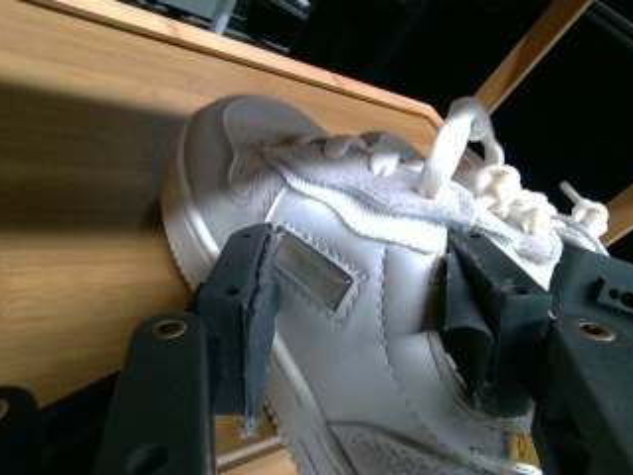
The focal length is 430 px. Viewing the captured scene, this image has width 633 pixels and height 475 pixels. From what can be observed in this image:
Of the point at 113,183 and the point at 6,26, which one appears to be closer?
the point at 113,183

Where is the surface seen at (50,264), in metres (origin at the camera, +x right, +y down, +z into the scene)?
(-0.073, 0.007, 0.117)

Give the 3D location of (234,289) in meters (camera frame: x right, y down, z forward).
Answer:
(-0.014, 0.009, 0.075)

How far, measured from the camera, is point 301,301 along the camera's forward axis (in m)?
0.09

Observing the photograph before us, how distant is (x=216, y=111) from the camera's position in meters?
0.13

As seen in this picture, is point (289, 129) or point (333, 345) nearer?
point (333, 345)

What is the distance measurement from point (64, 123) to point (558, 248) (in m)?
0.17

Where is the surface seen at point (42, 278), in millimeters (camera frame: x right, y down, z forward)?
(-73, 11, 113)

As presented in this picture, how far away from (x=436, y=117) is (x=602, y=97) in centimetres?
80.0

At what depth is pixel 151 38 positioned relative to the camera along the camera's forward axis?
0.729 feet

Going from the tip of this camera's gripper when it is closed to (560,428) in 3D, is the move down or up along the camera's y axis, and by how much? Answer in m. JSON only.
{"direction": "down", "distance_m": 0.023}

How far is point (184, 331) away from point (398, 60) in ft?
4.74

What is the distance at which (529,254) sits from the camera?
11.2 centimetres

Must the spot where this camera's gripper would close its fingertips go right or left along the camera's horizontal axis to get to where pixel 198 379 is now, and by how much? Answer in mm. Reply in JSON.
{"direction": "left", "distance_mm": 26}

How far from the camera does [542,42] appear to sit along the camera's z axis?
31.1 cm

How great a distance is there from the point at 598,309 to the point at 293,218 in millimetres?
114

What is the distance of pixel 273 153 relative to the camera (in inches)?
3.96

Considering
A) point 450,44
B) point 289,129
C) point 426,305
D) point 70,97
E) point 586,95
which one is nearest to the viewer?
point 426,305

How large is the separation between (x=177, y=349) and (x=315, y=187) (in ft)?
0.14

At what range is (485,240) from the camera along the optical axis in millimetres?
91

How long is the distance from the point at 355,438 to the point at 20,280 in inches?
3.65

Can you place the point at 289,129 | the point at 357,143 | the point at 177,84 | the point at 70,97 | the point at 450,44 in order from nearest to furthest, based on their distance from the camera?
1. the point at 357,143
2. the point at 289,129
3. the point at 70,97
4. the point at 177,84
5. the point at 450,44

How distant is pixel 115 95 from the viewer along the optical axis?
17.8cm

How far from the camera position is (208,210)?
106 mm

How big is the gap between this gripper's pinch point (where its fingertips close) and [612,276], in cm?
9.0

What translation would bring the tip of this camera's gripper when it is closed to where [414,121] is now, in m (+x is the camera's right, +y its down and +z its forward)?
(0.071, -0.103, 0.246)

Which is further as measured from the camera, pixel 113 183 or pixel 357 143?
pixel 113 183
